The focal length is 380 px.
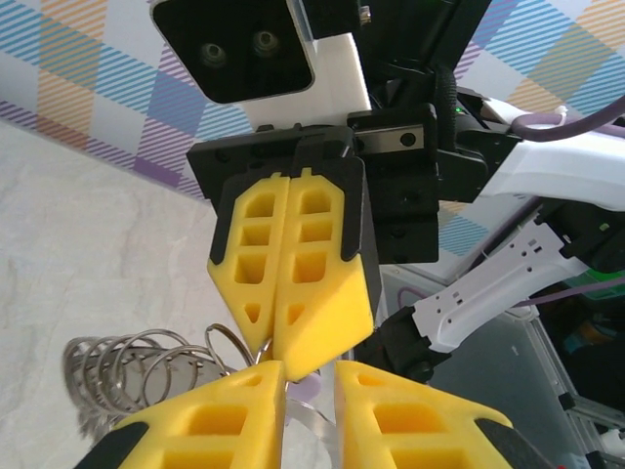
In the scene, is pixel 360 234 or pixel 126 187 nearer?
pixel 360 234

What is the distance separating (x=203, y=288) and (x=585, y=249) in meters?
0.47

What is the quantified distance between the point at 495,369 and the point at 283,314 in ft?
2.59

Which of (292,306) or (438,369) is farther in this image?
(438,369)

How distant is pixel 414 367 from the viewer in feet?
1.64

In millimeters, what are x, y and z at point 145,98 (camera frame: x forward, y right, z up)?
(648, -274, 234)

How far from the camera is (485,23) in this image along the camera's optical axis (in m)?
0.56

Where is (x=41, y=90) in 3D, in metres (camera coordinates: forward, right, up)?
(0.644, -0.450, 0.247)

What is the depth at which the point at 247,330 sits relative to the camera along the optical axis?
0.362ft

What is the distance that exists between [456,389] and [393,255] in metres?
0.60

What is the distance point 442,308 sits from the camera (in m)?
0.48

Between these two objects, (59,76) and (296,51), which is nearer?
(296,51)

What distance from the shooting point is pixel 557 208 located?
0.41 metres

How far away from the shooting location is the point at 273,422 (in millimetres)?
71

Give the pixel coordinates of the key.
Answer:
[308, 391]

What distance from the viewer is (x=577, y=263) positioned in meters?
0.39

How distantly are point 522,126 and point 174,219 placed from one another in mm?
528

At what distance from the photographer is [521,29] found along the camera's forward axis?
1.845 feet
